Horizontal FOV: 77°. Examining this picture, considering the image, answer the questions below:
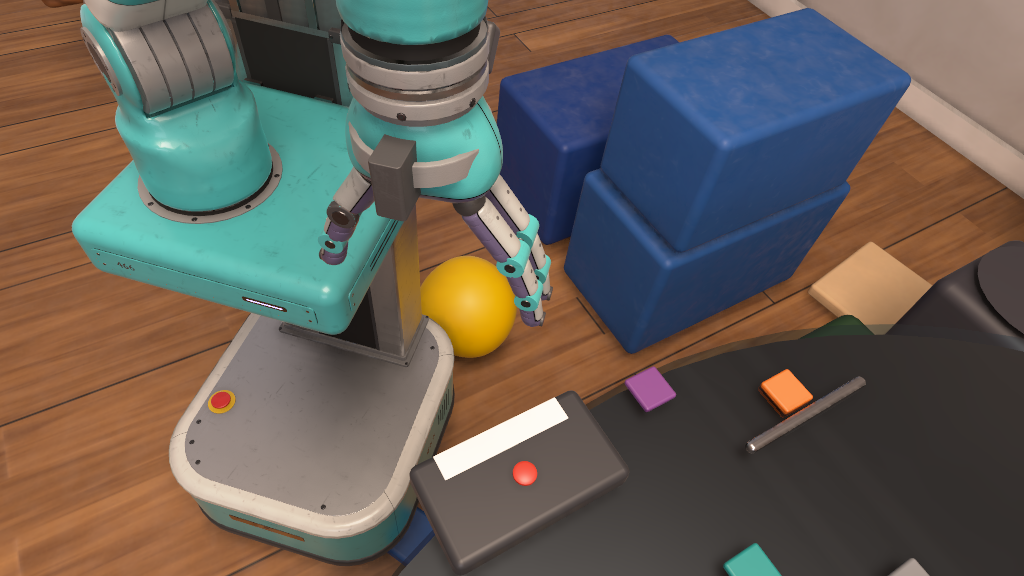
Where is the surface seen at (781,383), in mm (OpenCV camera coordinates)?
(286, 101, 681)

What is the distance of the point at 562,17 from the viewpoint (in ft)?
8.42

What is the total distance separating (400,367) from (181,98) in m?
0.75

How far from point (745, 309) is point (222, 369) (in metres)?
1.29

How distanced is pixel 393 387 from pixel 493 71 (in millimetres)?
1457

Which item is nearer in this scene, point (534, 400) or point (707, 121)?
point (707, 121)

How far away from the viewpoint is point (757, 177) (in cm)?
124.6

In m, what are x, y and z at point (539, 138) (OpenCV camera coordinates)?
(0.068, -0.372, 1.599)

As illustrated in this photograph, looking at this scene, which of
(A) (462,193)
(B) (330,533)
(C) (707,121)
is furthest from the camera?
(C) (707,121)

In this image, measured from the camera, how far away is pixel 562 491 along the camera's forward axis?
56.6 centimetres

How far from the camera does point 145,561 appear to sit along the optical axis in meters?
1.23

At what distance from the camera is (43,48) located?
2159 mm

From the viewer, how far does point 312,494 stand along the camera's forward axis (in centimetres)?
108.4

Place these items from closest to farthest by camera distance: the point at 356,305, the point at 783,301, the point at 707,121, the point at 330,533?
the point at 356,305, the point at 330,533, the point at 707,121, the point at 783,301

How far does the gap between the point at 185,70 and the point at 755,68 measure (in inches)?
41.53

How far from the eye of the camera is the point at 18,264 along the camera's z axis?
5.305 ft

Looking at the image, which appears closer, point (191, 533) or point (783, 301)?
point (191, 533)

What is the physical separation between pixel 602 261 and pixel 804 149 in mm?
499

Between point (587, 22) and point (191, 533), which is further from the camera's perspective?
point (587, 22)

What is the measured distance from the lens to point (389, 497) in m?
1.09

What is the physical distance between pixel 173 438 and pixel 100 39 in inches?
31.83

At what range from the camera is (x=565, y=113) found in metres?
1.60

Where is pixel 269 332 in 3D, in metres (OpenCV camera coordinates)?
(-0.481, 0.088, 1.275)
